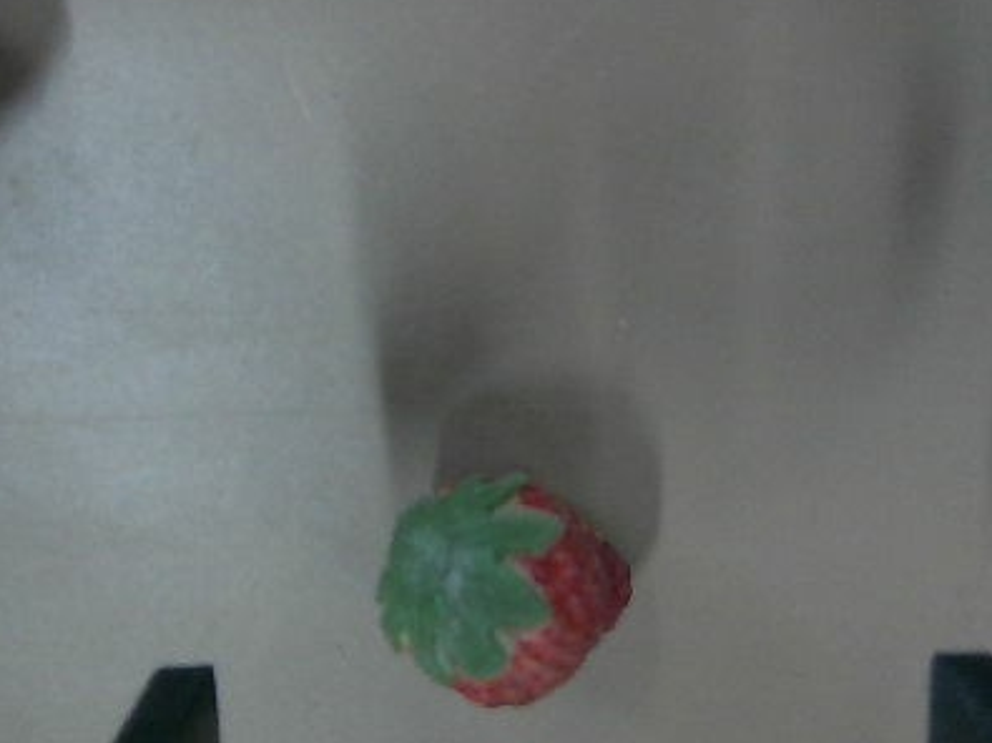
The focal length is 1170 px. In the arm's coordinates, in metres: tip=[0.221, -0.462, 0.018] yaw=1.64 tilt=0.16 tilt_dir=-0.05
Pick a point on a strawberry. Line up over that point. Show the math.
Strawberry: at (506, 588)
Spot straight below the gripper: (567, 687)
Error right in the image: about -0.008 m
Error up in the image: about 0.018 m
Image right, in the arm's axes = (cos(yaw), sin(yaw)) = (cos(1.64), sin(1.64)) = (-0.069, 0.998)
Image up, in the arm's axes = (-sin(yaw), cos(yaw)) = (-0.998, -0.069)
Move = error right * image right + error up * image up = -0.008 * (-0.069, 0.998) + 0.018 * (-0.998, -0.069) = (-0.017, -0.009) m
Goal = tip + move = (0.221, -0.462) + (-0.017, -0.009) = (0.204, -0.471) m
Distance to move = sqrt((-0.017)^2 + (-0.009)^2) = 0.019 m
Lined up already (within 0.02 m)? 0.019 < 0.02, so yes
